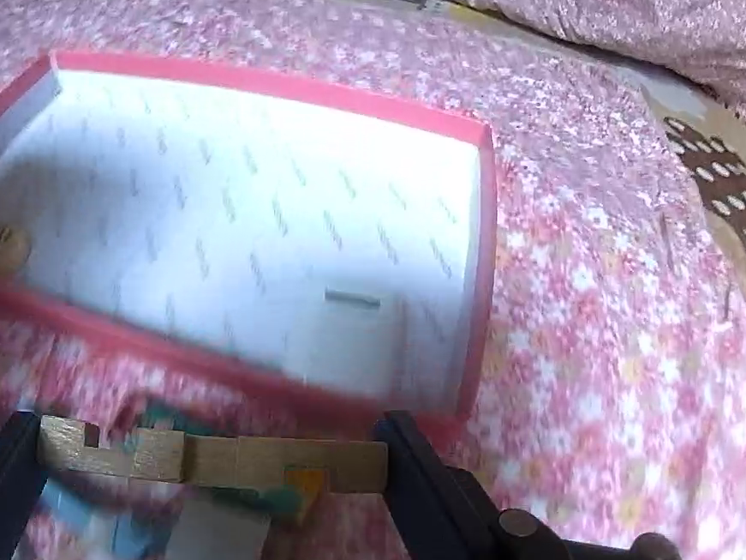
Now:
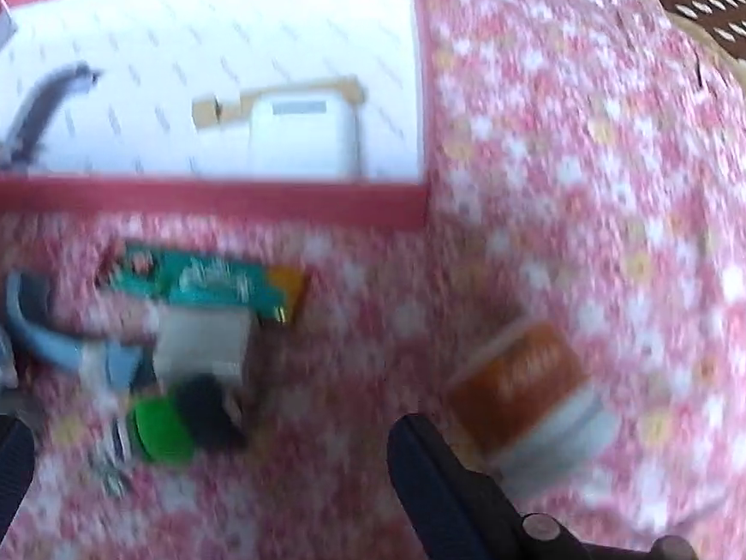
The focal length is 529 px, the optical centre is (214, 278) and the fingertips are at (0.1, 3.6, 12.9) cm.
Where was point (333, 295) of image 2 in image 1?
[345, 502]
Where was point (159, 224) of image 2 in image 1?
[183, 384]
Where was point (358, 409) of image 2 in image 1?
out of view
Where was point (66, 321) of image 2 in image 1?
[76, 477]
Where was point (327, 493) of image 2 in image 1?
out of view
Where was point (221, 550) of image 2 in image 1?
out of view
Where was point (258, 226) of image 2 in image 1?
[283, 412]
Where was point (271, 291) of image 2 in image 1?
[288, 493]
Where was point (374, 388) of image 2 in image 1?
out of view
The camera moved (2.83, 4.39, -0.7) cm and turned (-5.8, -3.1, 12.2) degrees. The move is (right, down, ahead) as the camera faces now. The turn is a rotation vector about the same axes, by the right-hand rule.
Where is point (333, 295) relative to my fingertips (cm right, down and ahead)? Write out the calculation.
Match in image 1: (345, 502)
Lens distortion: too large to triangulate
Depth by eye ≈ 18.4 cm
Right of the camera = (x − centre x) × depth / focal length = (333 − 214) × 18.4 / 529 = 4.1 cm
Down from the camera = (y − centre y) × depth / focal length = (295 − 278) × 18.4 / 529 = 0.6 cm
From the fingertips = (right, down, depth) − fingertips = (4.1, 0.6, 18.4) − (0.1, 3.6, 12.9) = (4.0, -3.0, 5.5) cm
Between the fingers? no
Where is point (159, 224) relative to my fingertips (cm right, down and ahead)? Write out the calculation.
Match in image 1: (183, 384)
Lens distortion: small
Corrected for the turn = (183, 384) rotated by (5.8, 3.1, -12.2) degrees = (229, 331)
Disparity in y = 331 − 224 = 107 px
Pixels from centre = 331 − 278 = 53 px
Depth = (focal length × move down − pixels from centre × move ahead) / disparity = (529 × 4.39 − 53 × (-0.7)) / 107 = (2322.31 − (-37.1)) / 107 = 2359.41 / 107 = 22.1 cm
Right of the camera = (x − centre x) × depth / focal length = (159 − 214) × 22.1 / 529 = -2.3 cm
Down from the camera = (y − centre y) × depth / focal length = (224 − 278) × 22.1 / 529 = -2.3 cm
From the fingertips = (right, down, depth) − fingertips = (-2.3, -2.3, 22.1) − (0.1, 3.6, 12.9) = (-2.4, -5.9, 9.2) cm
Between the fingers? no
